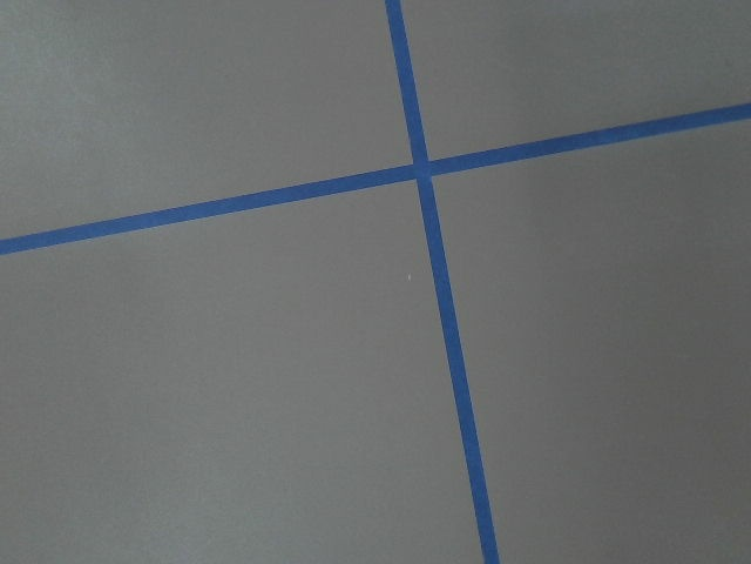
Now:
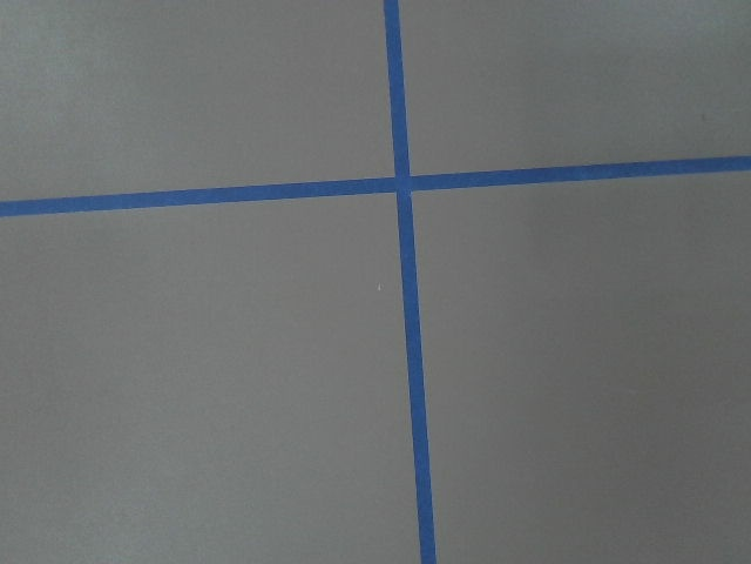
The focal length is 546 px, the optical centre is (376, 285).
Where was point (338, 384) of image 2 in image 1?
[379, 379]
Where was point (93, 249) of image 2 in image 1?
[124, 270]
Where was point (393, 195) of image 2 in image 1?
[413, 183]
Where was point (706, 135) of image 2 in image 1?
[734, 82]
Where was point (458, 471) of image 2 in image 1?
[509, 454]
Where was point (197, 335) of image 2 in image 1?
[235, 344]
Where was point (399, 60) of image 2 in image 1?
[405, 45]
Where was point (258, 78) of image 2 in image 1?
[266, 81]
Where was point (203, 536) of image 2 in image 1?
[262, 541]
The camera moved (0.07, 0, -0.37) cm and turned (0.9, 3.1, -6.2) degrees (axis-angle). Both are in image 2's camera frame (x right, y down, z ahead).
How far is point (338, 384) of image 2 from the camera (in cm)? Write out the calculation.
Same point in image 1: (379, 379)
Lens distortion: small
With the camera's turn undone = (379, 379) rotated by (-0.9, -3.1, 6.2) degrees = (339, 386)
Parallax in y = 386 - 384 = 2 px, too small to triangulate
Depth ~ 35.7 cm
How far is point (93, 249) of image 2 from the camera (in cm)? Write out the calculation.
Same point in image 1: (124, 270)
Lens distortion: small
With the camera's turn undone = (124, 270) rotated by (-0.9, -3.1, 6.2) degrees = (90, 249)
Parallax in x = 90 - 93 = -3 px, too small to triangulate
Depth ~ 35.7 cm
